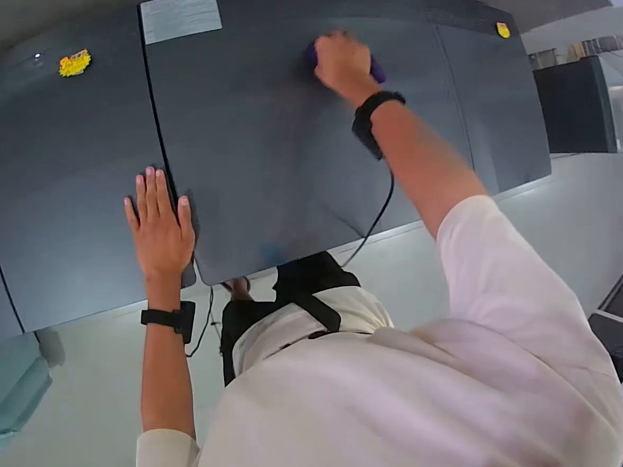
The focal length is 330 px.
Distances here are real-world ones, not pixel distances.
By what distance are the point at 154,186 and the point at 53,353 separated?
129.3 cm

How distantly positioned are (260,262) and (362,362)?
0.944 feet

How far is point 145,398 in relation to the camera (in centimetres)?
35.3

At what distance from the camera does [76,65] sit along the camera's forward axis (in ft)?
1.242

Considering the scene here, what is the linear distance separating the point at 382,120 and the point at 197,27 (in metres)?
0.351

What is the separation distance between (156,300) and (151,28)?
45.1 cm

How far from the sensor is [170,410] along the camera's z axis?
1.169 feet

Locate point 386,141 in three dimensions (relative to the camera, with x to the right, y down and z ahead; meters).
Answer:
(0.091, -0.111, 0.373)

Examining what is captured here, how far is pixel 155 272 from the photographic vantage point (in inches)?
17.27

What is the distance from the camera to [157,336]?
0.402 metres

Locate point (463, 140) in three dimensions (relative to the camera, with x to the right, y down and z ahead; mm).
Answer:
(342, -207, 651)

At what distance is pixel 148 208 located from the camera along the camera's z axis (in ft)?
1.455

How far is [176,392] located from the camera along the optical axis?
1.239 ft

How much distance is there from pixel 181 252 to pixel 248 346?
8.04 inches

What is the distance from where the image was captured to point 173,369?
39.3 cm

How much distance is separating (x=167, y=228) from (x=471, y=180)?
40.6cm

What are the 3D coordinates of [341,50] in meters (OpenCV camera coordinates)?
(0.051, -0.279, 0.440)

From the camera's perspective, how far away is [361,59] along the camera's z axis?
442mm
